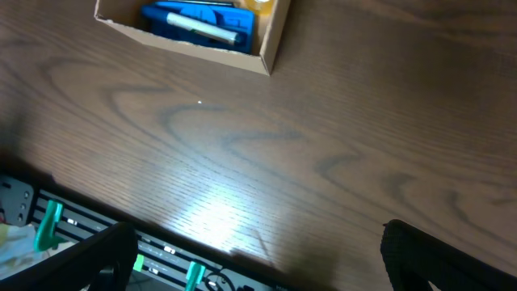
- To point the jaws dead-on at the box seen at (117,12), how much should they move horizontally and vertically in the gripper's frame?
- Move 16.5 cm left and 8.5 cm up.
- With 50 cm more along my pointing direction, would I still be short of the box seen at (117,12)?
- no
